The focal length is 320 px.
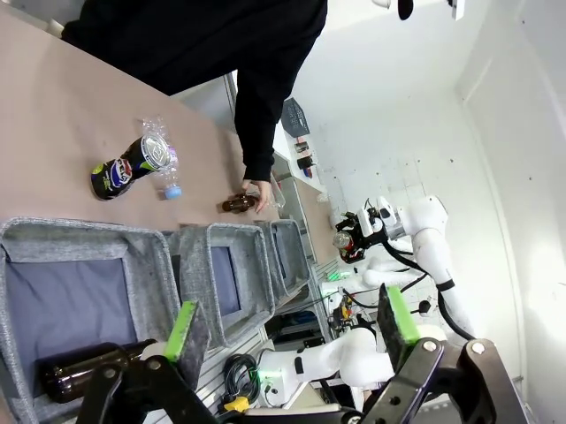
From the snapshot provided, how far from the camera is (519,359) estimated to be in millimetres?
2895

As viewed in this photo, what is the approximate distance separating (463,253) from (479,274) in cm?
31.4

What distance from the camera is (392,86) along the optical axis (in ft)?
9.535

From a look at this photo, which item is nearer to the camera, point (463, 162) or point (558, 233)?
point (558, 233)

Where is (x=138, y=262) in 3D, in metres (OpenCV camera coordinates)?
(-0.230, 0.073, 0.471)

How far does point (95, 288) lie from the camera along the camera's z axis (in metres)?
0.390

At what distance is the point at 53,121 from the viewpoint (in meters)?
0.373

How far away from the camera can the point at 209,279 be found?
0.507 meters

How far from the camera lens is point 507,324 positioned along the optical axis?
297.8 centimetres

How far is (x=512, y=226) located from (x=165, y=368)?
366.2 centimetres

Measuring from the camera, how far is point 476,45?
2183 millimetres

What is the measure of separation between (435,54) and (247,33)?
2422mm

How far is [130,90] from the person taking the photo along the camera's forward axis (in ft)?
1.860

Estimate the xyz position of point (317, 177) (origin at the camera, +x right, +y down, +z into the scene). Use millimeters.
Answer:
(299, -345, 2757)

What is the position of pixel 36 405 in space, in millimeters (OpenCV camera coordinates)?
(-275, 210, 233)

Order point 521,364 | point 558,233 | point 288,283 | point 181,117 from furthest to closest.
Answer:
point 521,364 > point 558,233 > point 288,283 > point 181,117

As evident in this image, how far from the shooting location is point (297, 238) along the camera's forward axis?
1.124 m

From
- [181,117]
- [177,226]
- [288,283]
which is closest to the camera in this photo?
[177,226]

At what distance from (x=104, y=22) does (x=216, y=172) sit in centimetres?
48.3

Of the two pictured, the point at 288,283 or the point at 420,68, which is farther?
the point at 420,68

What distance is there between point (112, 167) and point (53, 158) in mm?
94

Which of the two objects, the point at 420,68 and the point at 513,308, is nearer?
the point at 420,68

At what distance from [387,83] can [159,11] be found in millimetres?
2806
